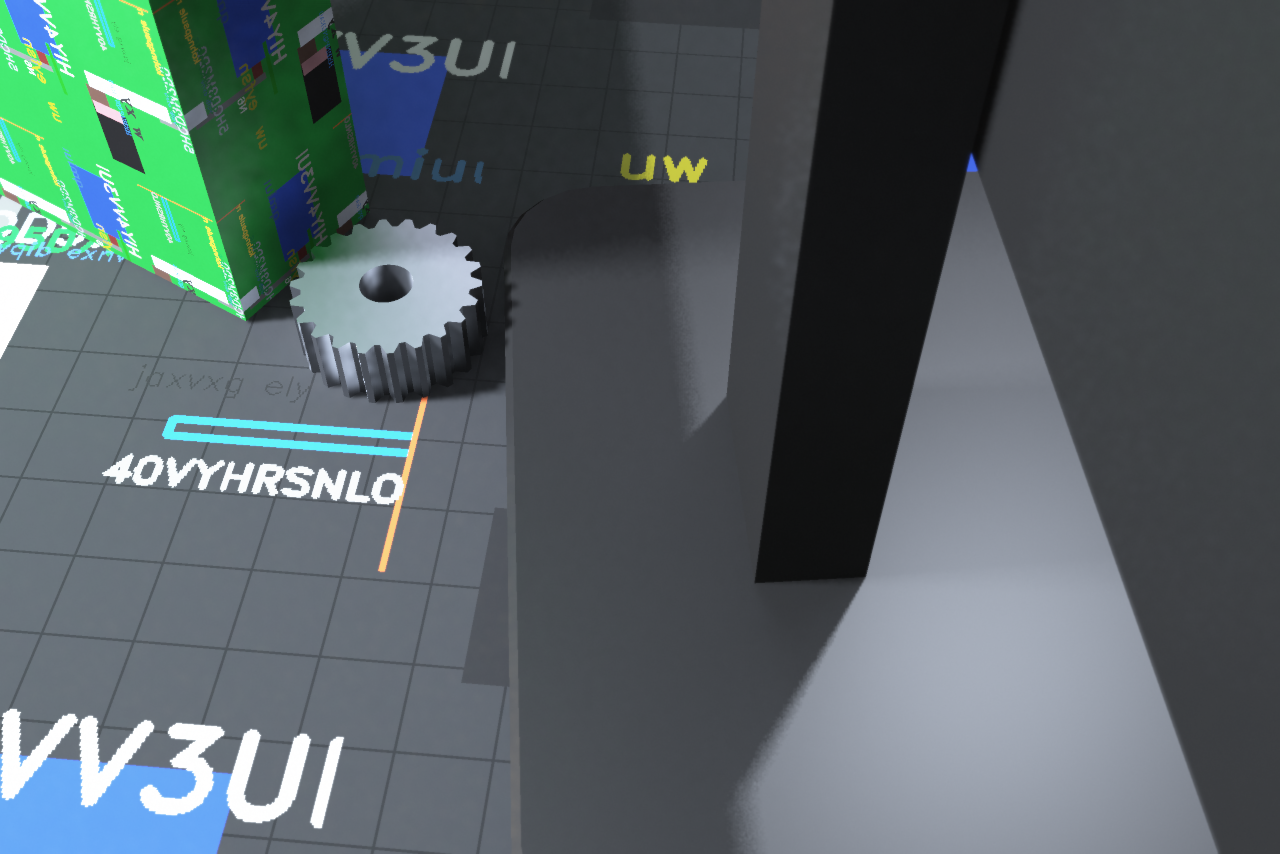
### Let's figure out how wide the gear is. In millimetres, please. Return JSON.
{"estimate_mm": 48}

### Depth to the gear, please. In millimetres, please. Return JSON.
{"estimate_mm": 338}

